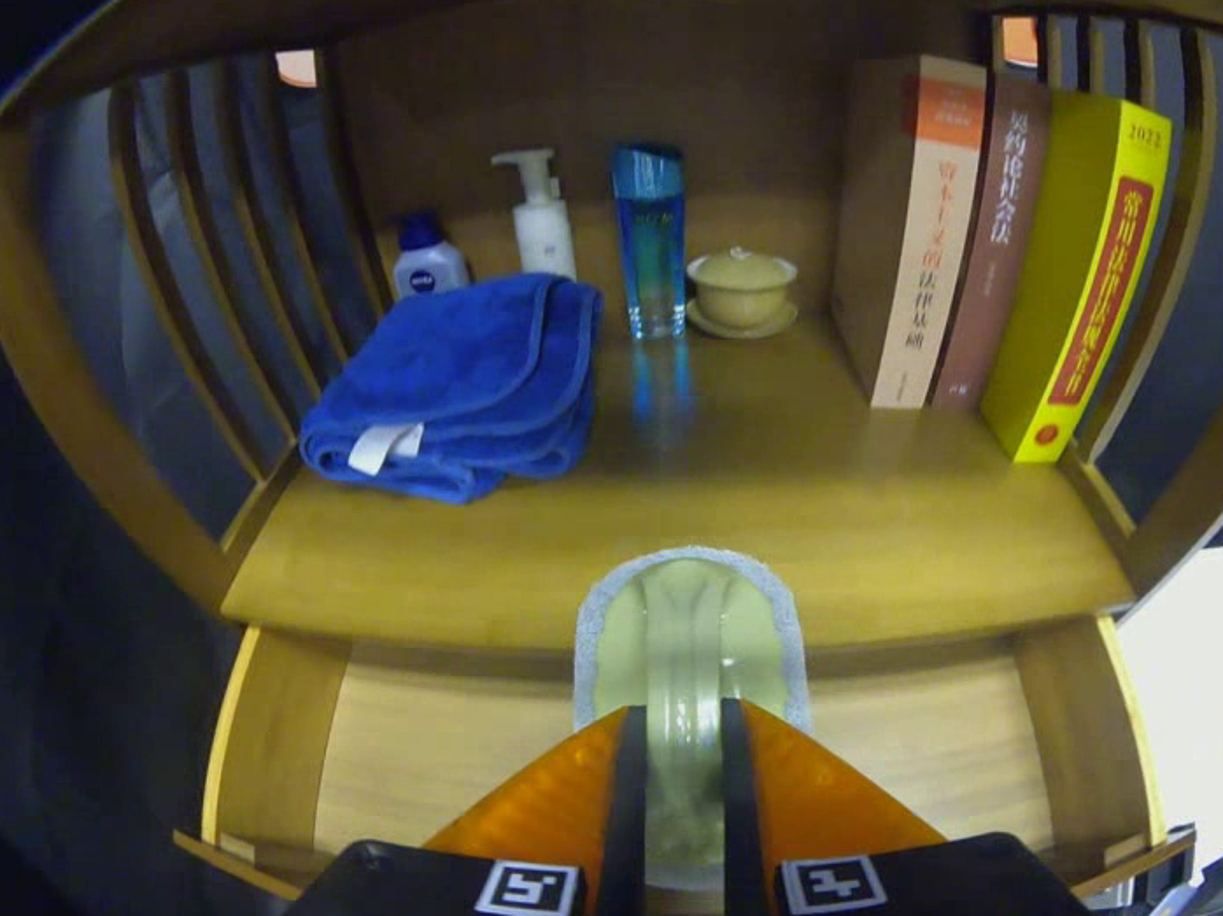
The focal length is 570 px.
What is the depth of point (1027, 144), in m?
0.219
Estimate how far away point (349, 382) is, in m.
0.319
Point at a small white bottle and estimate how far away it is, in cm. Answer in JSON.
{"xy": [428, 263], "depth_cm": 40.1}
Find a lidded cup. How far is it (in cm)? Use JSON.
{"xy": [742, 289], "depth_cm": 39.2}
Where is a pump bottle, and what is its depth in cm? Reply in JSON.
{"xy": [542, 211], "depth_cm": 38.3}
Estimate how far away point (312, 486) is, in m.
0.334
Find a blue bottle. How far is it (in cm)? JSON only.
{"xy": [649, 239], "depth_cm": 38.8}
